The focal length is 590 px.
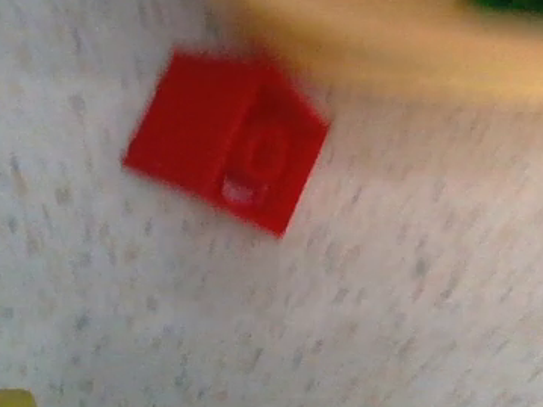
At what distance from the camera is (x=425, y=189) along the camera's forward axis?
0.503ft

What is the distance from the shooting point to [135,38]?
0.491 feet

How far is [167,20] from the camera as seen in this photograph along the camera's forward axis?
0.494 feet

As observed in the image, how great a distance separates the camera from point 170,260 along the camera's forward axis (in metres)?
0.147

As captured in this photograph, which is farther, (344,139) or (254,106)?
(344,139)

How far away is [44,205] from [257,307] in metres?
0.058

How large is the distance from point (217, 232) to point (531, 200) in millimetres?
84

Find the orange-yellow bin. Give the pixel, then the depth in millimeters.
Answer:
[386,14], 87 millimeters

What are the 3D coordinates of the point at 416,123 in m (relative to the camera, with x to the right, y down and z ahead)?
(0.038, -0.021, 0.154)

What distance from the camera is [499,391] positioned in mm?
151

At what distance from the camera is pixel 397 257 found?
15.2cm

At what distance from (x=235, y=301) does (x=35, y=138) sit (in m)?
0.063

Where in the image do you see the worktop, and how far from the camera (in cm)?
(416, 345), 15.1 cm

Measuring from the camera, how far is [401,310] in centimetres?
15.1

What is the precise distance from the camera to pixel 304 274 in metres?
0.149

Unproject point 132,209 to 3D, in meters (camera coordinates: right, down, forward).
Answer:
(-0.034, 0.002, 0.147)

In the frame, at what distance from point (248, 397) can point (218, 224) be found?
44 mm

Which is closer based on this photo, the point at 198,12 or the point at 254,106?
the point at 254,106
